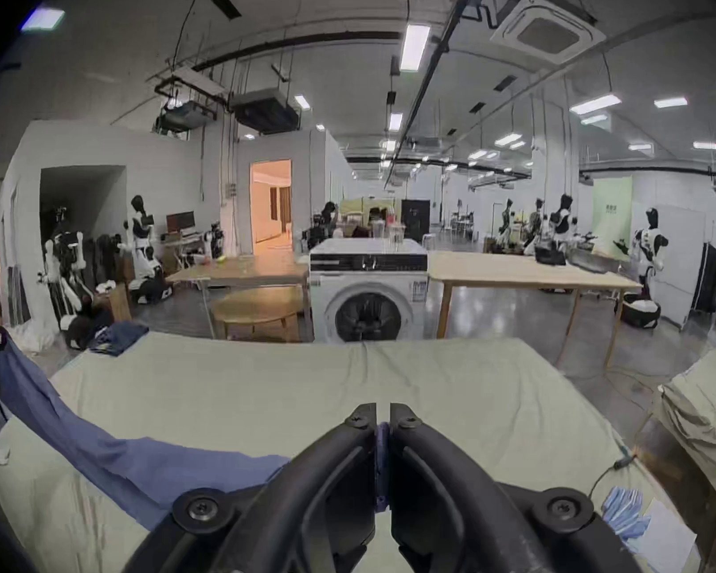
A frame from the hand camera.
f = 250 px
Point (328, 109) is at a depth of 7.1 m.
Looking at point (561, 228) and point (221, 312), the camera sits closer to point (221, 312).
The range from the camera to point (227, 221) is 5.6 m.
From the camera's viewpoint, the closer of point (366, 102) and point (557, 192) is point (557, 192).
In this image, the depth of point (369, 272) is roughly 1.2 m.
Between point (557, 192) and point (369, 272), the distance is 6.1 m.
